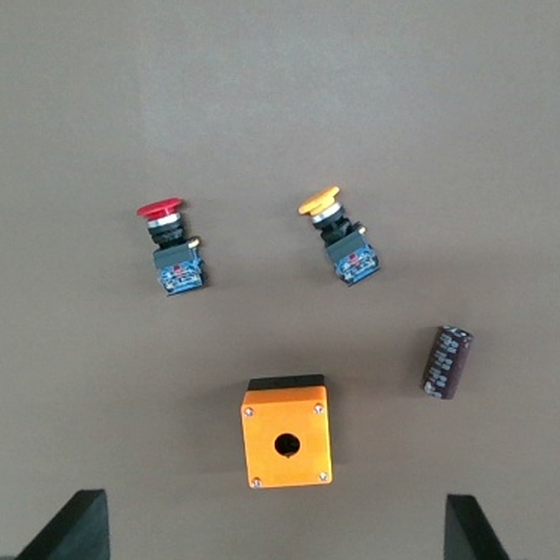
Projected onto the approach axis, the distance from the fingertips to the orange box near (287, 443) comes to 337 mm.
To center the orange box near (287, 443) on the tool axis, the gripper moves 15 mm to the left and 108 mm down.
